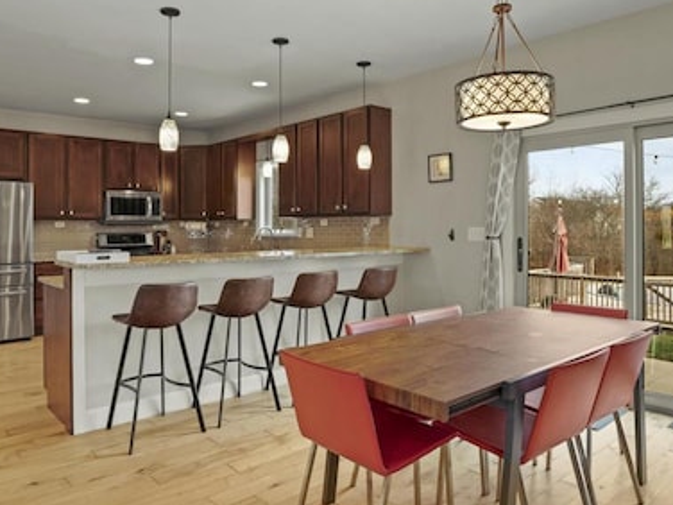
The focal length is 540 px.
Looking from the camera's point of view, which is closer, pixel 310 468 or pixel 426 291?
pixel 310 468

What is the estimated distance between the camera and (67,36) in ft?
12.6

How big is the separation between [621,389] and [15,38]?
175 inches

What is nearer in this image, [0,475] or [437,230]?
[0,475]

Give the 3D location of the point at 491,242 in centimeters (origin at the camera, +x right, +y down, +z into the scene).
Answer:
(124, -9, 436)

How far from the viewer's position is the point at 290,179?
5.90 m

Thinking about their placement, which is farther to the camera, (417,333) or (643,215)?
(643,215)

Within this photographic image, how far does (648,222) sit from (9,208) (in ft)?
19.5

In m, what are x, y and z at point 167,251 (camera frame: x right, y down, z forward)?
(-2.28, -0.02, 7.21)

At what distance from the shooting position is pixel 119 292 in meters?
3.51

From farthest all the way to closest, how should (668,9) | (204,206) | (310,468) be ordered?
1. (204,206)
2. (668,9)
3. (310,468)

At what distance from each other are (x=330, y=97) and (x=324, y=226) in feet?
4.58

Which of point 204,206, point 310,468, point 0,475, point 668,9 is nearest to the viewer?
point 310,468

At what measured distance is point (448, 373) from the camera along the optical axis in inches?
74.8

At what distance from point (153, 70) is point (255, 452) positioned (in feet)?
11.2

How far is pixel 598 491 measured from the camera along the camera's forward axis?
8.65ft

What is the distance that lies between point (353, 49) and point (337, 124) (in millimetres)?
1184

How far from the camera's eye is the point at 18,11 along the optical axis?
11.1ft

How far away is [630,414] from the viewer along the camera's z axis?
359 cm

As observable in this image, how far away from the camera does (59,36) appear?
3837 mm

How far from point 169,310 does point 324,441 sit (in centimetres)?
159

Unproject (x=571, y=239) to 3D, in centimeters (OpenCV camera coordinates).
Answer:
(179, -11, 413)

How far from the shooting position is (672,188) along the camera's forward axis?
3.62 meters
